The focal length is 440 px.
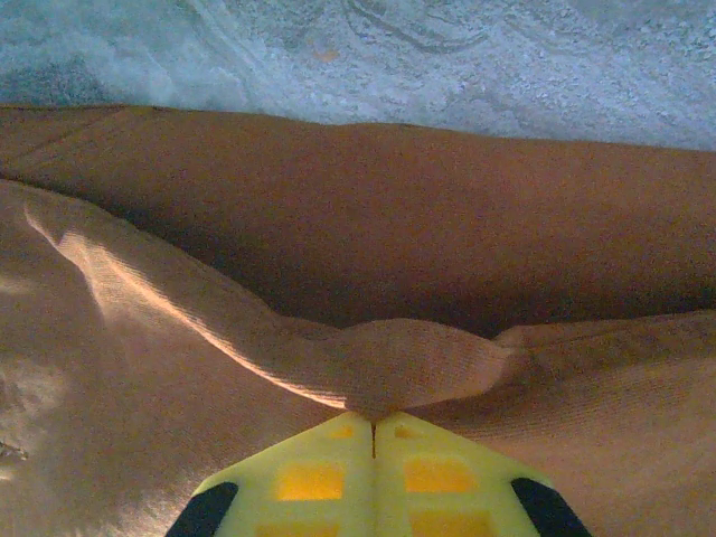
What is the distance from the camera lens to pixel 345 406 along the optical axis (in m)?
0.094

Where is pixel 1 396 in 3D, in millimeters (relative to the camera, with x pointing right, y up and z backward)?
(-148, -52, -178)

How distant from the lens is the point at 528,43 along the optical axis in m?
0.145

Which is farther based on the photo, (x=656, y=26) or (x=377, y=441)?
(x=656, y=26)

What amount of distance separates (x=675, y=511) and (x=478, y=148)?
14.3 cm

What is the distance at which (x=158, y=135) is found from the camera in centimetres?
16.3

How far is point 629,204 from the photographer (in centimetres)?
14.6

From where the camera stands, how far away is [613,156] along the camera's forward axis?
5.83 inches

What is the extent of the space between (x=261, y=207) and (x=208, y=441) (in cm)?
8.7

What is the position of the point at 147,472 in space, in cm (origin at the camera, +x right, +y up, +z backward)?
(-8.3, -7.8, -16.7)

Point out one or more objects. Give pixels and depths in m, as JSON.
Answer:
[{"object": "trousers", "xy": [413, 365], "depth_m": 0.100}]

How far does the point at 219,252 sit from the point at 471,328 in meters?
0.096

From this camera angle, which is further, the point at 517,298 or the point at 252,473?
the point at 517,298

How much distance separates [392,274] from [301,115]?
0.221 ft

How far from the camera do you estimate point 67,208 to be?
151 millimetres

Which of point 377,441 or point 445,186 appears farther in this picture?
point 445,186

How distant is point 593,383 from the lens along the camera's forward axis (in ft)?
0.377

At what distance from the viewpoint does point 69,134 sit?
16.5 centimetres
